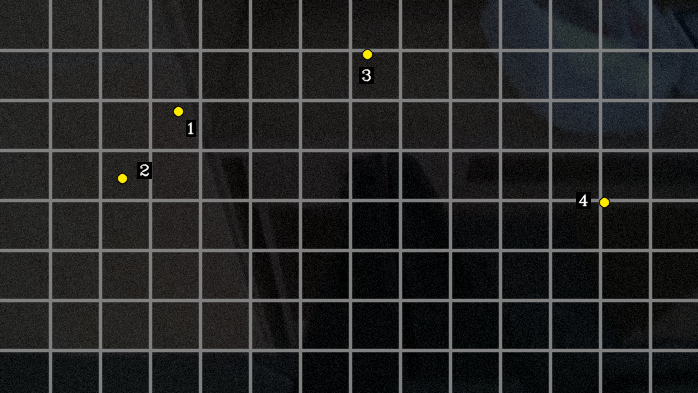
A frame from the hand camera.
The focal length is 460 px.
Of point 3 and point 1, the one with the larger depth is point 3.
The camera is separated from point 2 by 51.8 centimetres.
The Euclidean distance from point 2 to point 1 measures 12.8 centimetres.
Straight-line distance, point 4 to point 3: 36.9 centimetres.
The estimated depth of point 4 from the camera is 61.0 centimetres.
